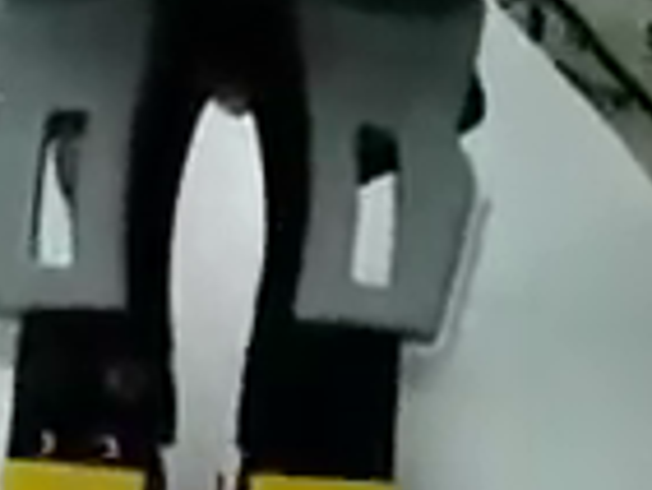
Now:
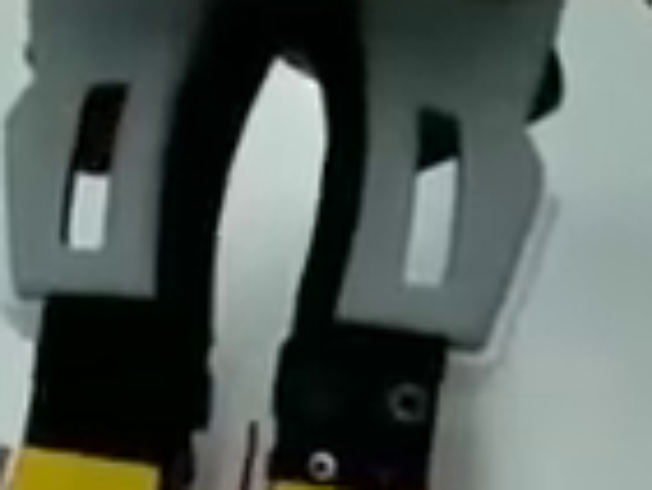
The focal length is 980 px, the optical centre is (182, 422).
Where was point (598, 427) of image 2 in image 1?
out of view
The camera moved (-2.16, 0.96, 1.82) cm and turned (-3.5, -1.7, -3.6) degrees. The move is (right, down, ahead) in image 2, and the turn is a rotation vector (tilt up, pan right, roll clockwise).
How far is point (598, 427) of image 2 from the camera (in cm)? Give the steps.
In image 1: out of view, so can't triangulate
Depth by eye ≈ 19.7 cm
